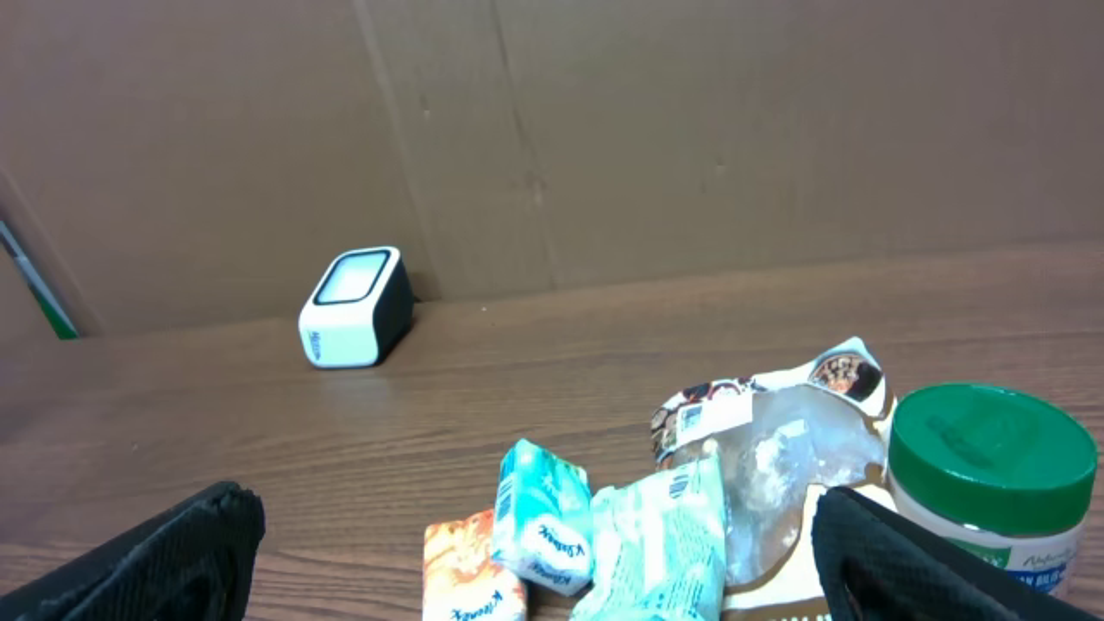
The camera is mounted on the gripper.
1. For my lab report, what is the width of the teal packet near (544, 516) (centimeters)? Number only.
5.2
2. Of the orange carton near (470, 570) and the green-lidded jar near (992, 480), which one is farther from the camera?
orange carton
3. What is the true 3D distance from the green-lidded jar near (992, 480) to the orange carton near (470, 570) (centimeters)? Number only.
23.0
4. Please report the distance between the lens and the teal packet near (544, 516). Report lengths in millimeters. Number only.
291
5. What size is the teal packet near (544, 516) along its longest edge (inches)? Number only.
2.9
